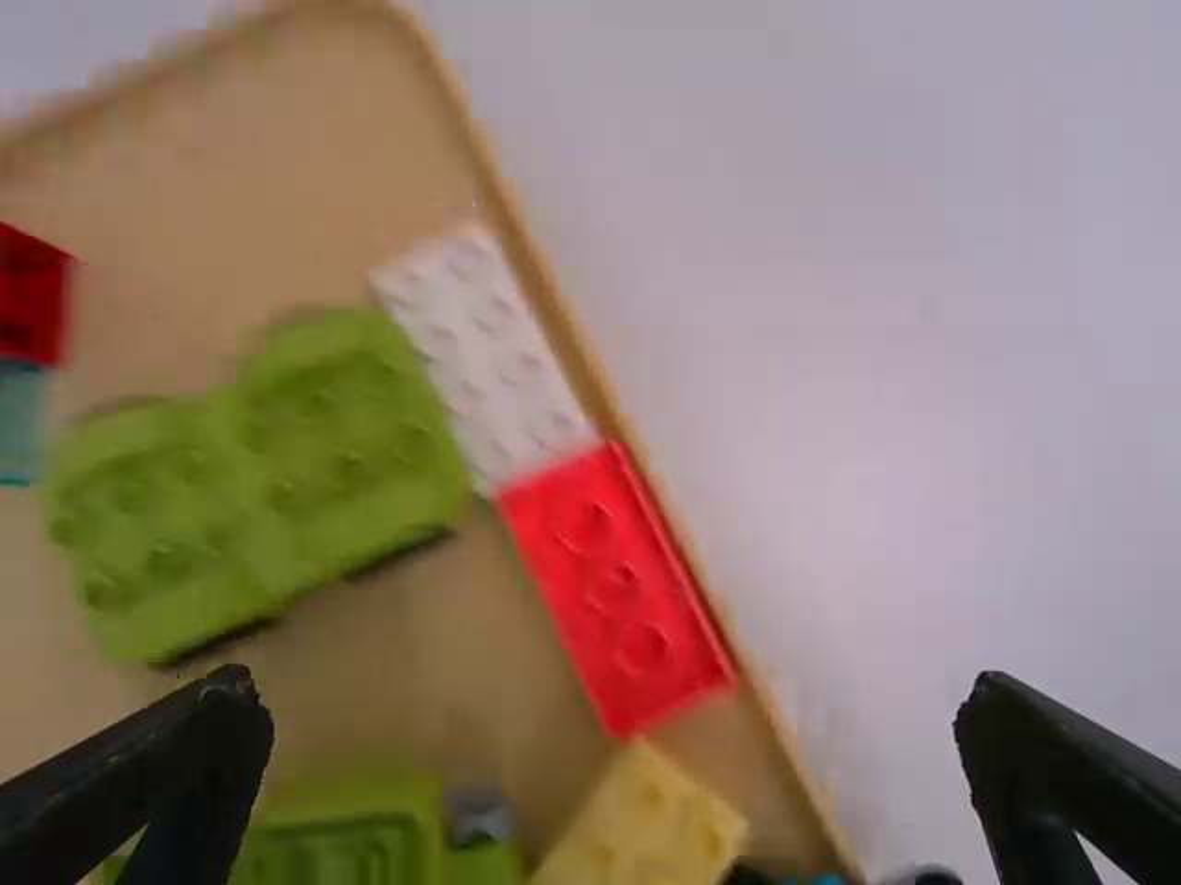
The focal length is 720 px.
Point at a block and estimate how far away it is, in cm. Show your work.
Pixel: (637, 631)
Edge pixels: (558, 467), (674, 710)
Apparent size = sqrt((674 - 558)**2 + (710 - 467)**2) = 269 px
Real size ~ 6.4 cm
Distance = focal length * real size / apparent size = 720 * 6.4 / 269 = 17.1 cm
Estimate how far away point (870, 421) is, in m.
0.188
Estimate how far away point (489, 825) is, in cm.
16.4
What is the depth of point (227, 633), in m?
0.171
